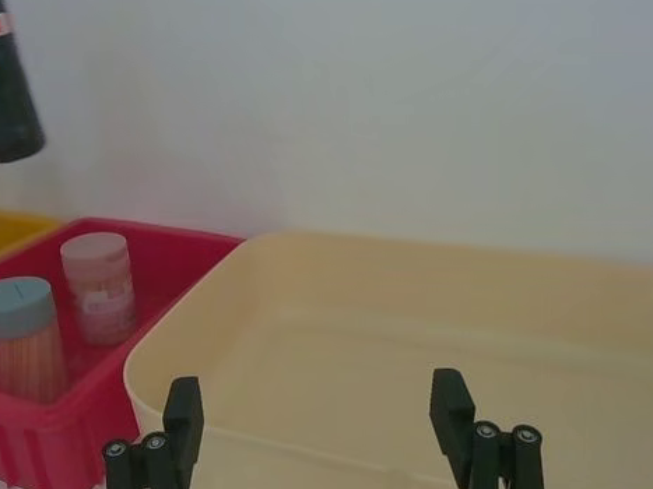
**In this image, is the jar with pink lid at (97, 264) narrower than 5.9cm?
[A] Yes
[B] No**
[A]

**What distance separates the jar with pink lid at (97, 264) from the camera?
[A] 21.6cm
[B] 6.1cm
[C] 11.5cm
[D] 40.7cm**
[D]

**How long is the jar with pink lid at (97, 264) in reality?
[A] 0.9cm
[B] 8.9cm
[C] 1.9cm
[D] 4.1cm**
[B]

